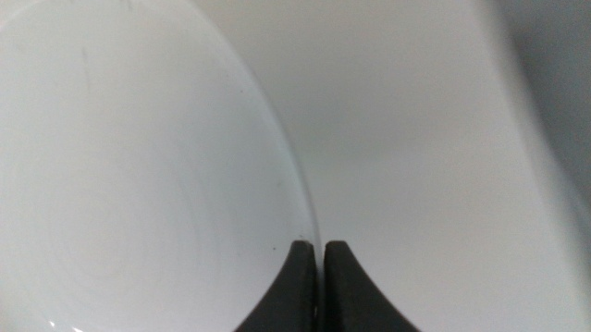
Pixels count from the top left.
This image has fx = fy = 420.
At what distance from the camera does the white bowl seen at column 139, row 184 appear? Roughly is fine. Roughly 6 inches
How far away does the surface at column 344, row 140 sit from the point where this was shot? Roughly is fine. Roughly 9 inches
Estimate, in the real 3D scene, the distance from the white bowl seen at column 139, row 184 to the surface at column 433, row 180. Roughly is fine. Roughly 6 inches
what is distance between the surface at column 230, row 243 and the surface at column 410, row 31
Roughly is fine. Roughly 6 inches
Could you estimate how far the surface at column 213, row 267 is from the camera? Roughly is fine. Roughly 6 inches
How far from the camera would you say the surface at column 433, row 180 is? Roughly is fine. Roughly 9 inches
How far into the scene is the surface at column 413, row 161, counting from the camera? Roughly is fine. Roughly 9 inches
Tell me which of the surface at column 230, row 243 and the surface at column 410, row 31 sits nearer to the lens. The surface at column 230, row 243
